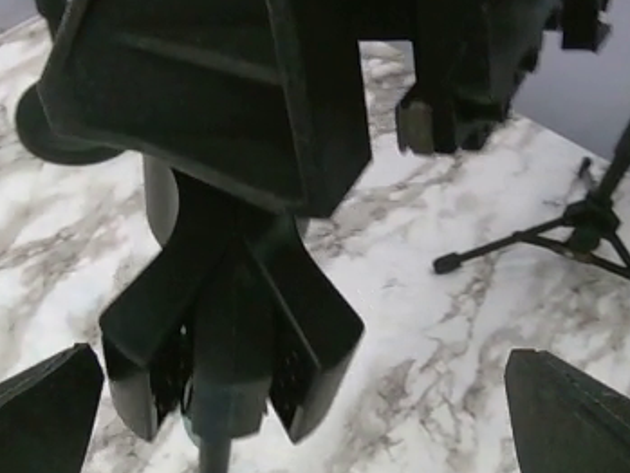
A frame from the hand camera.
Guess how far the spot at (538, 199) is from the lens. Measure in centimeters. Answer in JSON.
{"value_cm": 61}
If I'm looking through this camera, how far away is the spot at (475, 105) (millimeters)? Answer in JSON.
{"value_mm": 109}
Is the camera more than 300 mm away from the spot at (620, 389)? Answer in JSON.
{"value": true}
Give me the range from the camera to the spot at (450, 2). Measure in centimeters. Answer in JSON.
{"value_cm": 10}
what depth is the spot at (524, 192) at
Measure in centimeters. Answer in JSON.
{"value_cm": 62}
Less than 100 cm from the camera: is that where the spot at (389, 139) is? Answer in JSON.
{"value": true}
